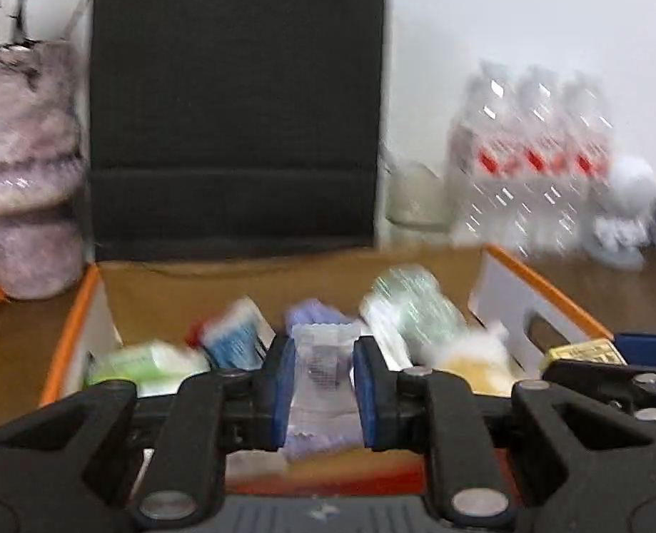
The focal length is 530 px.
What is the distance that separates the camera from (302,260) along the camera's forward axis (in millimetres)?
414

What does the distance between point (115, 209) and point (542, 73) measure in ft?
1.50

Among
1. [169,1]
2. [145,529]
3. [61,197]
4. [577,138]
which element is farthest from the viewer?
[577,138]

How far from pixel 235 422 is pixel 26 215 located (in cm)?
42.8

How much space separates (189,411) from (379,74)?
15.13 inches

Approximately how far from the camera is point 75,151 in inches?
17.69

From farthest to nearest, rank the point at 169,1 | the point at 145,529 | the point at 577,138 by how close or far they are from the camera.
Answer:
the point at 577,138
the point at 169,1
the point at 145,529

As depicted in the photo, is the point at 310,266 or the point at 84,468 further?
the point at 310,266

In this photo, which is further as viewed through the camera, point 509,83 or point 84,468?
point 509,83

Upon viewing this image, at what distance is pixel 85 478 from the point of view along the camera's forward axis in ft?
0.21

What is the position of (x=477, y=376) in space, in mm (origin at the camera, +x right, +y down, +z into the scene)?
(85, 64, 294)

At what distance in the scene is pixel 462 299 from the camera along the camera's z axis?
0.47m

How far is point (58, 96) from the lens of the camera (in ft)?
1.35

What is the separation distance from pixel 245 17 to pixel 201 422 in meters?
0.39

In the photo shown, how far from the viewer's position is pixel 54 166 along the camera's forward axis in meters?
0.42

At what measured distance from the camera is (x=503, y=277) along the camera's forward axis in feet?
1.41

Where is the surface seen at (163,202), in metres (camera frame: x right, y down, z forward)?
(-0.141, -0.053, 0.441)

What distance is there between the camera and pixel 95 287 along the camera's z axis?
35.7 cm

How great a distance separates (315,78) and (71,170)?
0.23 m

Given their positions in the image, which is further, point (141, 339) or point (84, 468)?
point (141, 339)

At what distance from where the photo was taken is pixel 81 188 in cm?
45.9

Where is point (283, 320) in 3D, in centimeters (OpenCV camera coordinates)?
(-3.6, 4.3, 42.6)

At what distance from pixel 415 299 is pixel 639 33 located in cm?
48.6
